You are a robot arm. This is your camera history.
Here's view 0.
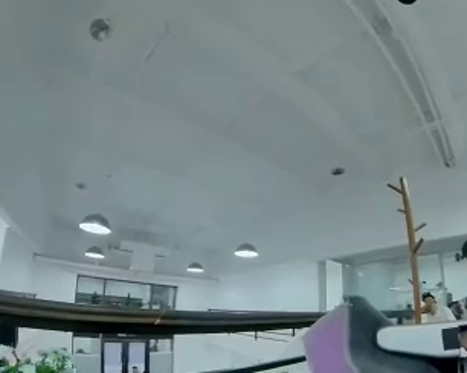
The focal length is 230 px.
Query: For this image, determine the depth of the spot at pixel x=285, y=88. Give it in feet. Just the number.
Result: 9.5
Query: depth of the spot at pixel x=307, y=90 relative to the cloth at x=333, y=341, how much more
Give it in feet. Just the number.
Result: 8.8
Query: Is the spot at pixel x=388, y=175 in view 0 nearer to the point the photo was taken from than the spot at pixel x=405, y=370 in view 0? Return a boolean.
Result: false
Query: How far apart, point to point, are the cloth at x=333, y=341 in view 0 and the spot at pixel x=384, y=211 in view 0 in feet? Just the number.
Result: 14.2
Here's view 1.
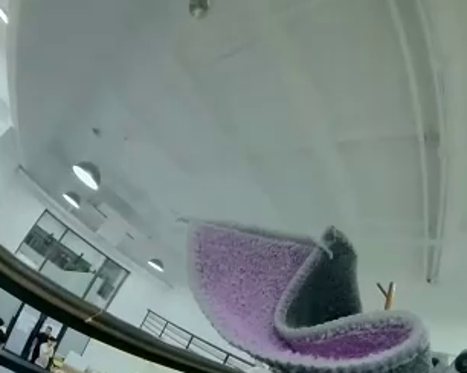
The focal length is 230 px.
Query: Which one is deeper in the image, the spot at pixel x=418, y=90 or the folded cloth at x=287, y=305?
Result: spot at pixel x=418, y=90
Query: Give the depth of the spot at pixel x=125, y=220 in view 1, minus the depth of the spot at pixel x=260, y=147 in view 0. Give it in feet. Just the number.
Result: 7.3
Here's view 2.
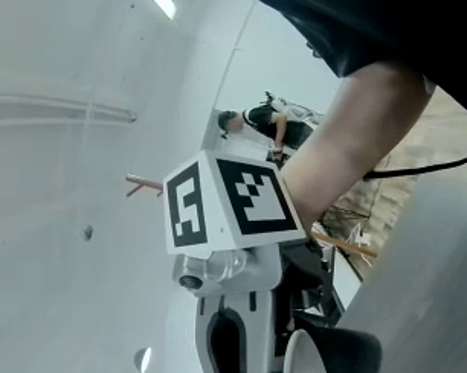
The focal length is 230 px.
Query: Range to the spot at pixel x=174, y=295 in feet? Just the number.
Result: 15.1
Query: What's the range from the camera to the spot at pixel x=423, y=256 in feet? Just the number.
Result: 1.2
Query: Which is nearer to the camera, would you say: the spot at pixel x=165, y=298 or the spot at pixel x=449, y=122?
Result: spot at pixel x=449, y=122
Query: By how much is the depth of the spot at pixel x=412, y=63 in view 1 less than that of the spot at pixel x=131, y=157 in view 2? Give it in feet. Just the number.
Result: 7.9
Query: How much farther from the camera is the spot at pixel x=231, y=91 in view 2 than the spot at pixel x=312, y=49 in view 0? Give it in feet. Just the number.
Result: 5.2
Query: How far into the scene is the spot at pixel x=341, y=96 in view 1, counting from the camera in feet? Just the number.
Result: 7.7
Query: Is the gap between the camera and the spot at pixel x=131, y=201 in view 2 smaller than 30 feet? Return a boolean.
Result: true
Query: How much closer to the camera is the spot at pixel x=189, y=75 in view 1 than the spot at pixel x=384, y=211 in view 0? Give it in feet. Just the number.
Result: 1.6
